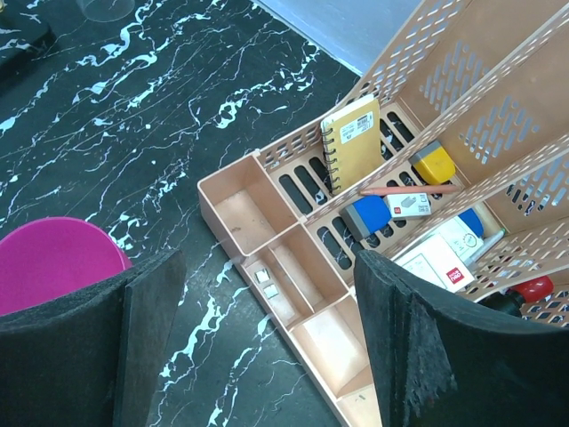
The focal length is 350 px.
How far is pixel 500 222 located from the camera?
1.489ft

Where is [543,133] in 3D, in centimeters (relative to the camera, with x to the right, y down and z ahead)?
(26.4, -8.5, 35.3)

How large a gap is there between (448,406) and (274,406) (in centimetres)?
32.8

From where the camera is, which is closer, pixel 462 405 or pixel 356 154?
pixel 462 405

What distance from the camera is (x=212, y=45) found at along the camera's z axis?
478 millimetres

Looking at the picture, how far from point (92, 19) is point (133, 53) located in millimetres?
74

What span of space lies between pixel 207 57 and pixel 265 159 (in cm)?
20.2

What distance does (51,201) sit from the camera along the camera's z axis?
0.378 m

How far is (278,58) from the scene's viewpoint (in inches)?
19.37

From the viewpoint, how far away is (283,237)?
350 millimetres

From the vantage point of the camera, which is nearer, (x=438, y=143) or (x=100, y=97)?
(x=100, y=97)

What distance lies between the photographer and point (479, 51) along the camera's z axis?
1.192 ft

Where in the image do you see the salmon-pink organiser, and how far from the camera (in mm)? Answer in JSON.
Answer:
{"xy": [267, 219], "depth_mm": 409}

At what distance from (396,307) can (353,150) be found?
32.4 cm

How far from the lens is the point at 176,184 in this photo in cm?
41.0

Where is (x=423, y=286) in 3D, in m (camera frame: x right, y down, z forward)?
(0.039, 0.020, 0.099)

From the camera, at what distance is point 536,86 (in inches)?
13.21

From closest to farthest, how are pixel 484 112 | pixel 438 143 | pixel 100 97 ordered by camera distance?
1. pixel 484 112
2. pixel 100 97
3. pixel 438 143
